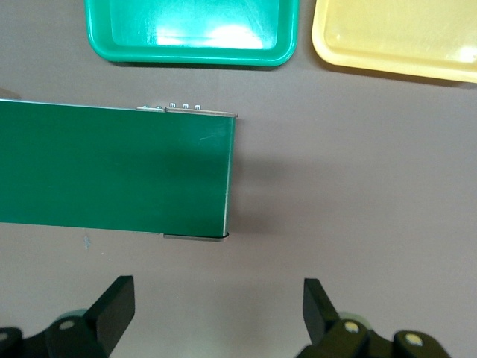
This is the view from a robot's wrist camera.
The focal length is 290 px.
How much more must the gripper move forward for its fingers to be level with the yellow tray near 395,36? 9 inches
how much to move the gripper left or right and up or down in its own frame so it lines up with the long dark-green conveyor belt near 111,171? left by 6 inches, then up by 2 inches
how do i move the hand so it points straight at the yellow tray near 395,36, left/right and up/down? right by 8 inches, then up by 9 inches
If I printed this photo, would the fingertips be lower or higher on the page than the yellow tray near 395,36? lower
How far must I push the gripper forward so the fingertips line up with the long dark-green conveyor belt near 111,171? 7 inches
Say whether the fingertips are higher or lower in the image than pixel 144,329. higher
